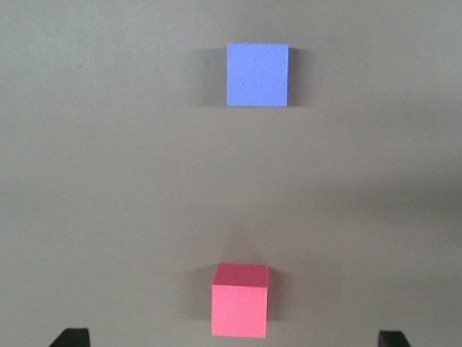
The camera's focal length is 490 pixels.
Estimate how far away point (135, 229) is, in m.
0.581
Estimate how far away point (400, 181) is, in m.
0.561
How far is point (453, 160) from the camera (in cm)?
55.5
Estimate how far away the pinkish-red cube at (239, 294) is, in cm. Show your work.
Real size ≈ 8.1 cm
Endpoints: (237, 335), (241, 263)
Size in the image = √((241 - 237)² + (335 - 263)²) = 72 px
Distance = focal length · real size / size in the image = 490 · 8.1 / 72 = 55.1 cm
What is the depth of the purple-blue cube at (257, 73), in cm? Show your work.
Real size ≈ 6.0 cm
Endpoints: (257, 43), (257, 105)
Size in the image = 105 - 43 = 62 px
Distance = focal length · real size / size in the image = 490 · 6.0 / 62 = 47.4 cm
